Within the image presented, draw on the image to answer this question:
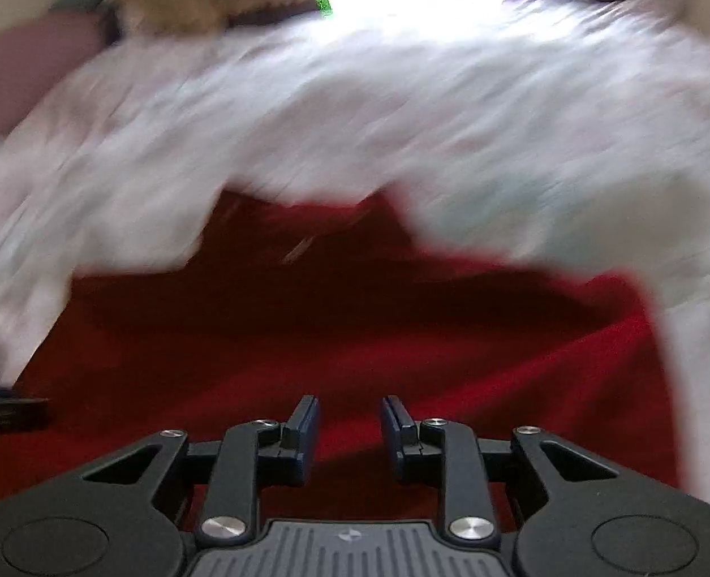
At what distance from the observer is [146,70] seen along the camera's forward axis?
3.482 feet

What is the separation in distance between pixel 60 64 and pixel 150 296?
1.37 meters

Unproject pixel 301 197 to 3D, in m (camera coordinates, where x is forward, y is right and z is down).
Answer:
(0.387, -0.050, -0.085)

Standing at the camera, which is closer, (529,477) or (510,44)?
(529,477)

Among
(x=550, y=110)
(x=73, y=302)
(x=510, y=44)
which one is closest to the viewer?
(x=73, y=302)

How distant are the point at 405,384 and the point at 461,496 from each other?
0.15 metres

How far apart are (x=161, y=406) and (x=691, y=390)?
1.009ft

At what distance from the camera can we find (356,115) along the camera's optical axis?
1.661 ft

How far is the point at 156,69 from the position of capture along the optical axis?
3.550ft

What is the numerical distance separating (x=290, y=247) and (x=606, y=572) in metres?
0.28

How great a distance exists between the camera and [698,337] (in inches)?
7.26

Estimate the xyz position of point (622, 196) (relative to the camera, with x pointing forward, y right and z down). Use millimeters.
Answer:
(278, 209, -74)

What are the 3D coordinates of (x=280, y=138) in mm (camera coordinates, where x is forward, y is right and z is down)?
(513, -94, -192)

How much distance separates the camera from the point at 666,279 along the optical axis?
22.6cm

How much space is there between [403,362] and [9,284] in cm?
57.7

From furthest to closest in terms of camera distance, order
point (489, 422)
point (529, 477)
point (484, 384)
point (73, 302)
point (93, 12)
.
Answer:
1. point (93, 12)
2. point (73, 302)
3. point (484, 384)
4. point (489, 422)
5. point (529, 477)

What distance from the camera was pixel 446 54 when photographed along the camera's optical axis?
68.0 centimetres

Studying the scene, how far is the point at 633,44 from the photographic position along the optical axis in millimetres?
682

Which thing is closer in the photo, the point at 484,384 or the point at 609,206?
the point at 484,384

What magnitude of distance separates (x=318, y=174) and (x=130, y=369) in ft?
0.84

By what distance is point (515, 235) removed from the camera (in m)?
0.29

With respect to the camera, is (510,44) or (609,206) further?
(510,44)

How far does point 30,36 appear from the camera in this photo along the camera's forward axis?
954 millimetres
